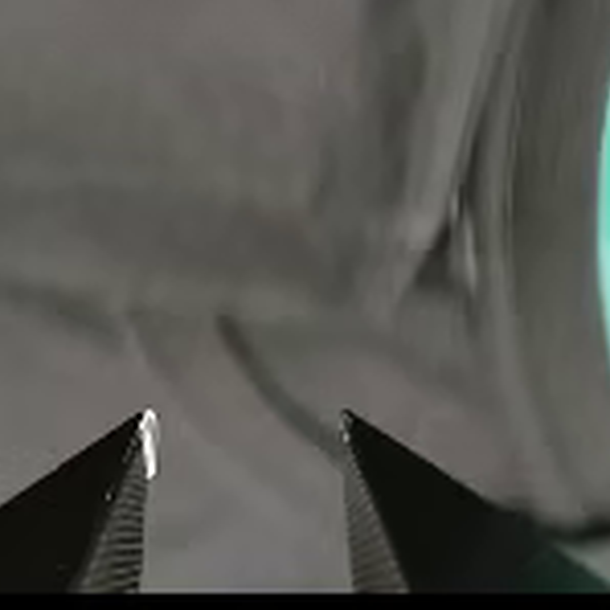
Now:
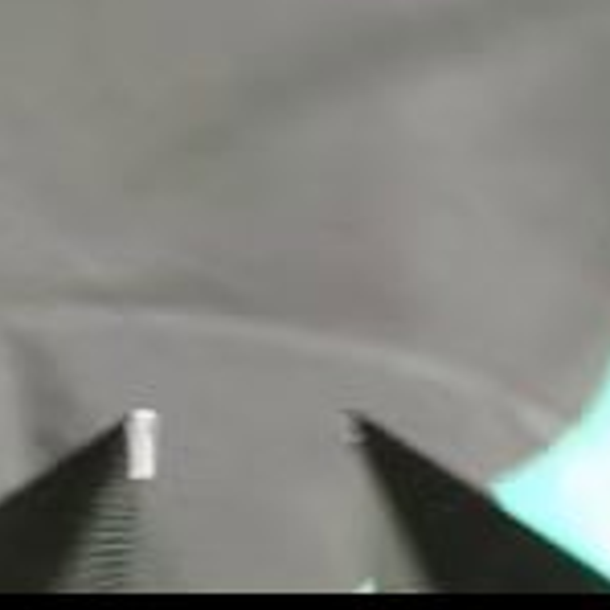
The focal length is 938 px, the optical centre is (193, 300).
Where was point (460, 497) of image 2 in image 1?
on the gripper
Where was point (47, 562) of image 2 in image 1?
on the gripper
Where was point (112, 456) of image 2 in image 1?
on the gripper
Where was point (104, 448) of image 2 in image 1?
on the gripper
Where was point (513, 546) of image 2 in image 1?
on the gripper
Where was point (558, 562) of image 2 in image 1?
on the gripper
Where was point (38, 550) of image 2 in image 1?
on the gripper
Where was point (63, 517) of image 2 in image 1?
on the gripper
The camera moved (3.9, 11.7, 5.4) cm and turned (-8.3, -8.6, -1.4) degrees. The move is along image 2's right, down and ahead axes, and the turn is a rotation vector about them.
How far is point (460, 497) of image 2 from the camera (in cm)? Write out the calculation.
Same point in image 1: it moves with the camera, so can't triangulate
Depth by eye ≈ 12.6 cm
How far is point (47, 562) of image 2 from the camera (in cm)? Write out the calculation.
Same point in image 1: it moves with the camera, so can't triangulate
Depth by eye ≈ 11.1 cm
